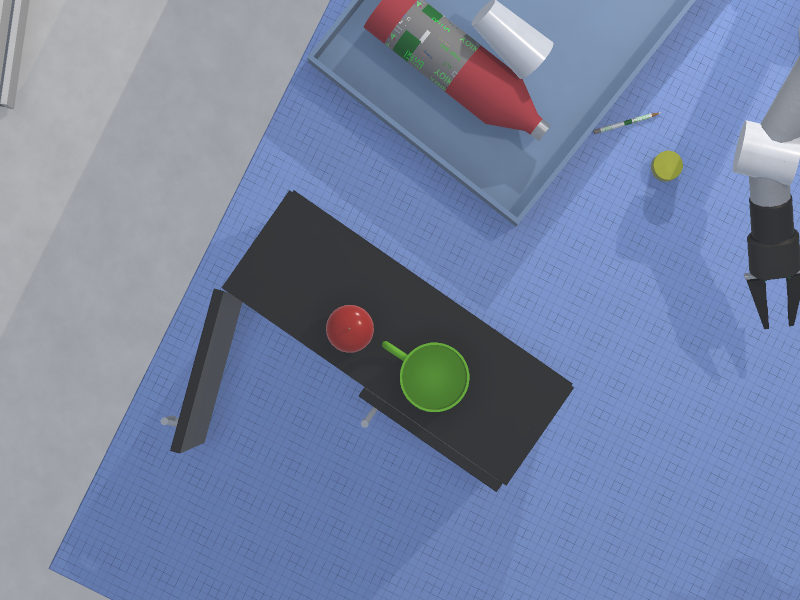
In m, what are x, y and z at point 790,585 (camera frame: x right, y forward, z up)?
(0.589, 3.937, -0.430)

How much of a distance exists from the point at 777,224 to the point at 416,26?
0.622m

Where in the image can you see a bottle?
(456,64)

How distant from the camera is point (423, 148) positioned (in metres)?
3.876

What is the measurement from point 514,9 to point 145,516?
0.947 meters

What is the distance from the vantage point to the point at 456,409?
3.504 m

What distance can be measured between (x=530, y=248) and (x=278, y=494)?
1.744ft

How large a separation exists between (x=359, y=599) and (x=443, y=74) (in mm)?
798

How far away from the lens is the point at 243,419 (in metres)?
3.943

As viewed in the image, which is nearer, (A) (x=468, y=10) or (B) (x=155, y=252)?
(A) (x=468, y=10)

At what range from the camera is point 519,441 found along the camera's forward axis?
3503 millimetres

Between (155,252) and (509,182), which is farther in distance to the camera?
(155,252)

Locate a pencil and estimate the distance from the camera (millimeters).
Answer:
(625, 123), 3945 millimeters

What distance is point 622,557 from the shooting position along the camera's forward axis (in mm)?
3938

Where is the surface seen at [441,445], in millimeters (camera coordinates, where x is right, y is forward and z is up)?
(56, 3503, -195)

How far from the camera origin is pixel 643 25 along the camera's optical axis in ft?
12.966

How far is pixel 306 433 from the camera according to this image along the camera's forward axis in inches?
155.22

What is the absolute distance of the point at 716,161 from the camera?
3.951 meters
